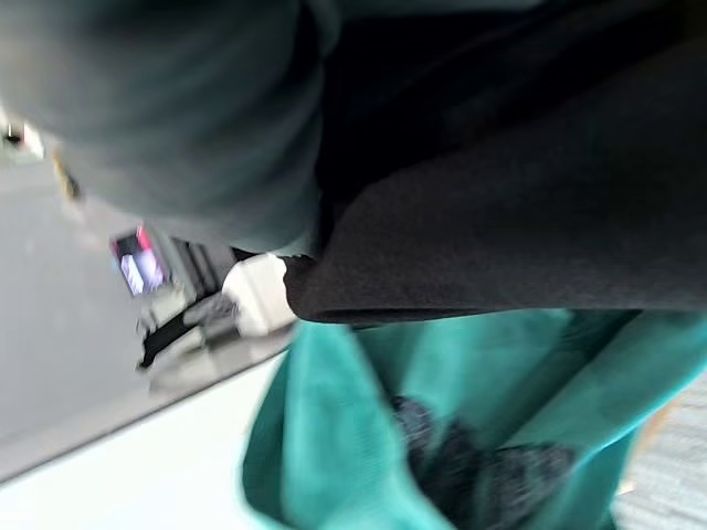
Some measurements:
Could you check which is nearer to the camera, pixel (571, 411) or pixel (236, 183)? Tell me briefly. Going with pixel (236, 183).
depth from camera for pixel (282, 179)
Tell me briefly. Somewhere near 80 millimeters.
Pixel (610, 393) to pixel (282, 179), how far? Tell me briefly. My estimate is 147 millimeters.
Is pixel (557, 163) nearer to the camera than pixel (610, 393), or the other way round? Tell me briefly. Pixel (557, 163), it seems.
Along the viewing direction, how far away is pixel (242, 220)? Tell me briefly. 84 millimeters from the camera.
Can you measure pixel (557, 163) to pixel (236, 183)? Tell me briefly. My estimate is 76 millimeters.
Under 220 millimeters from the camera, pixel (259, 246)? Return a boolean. true
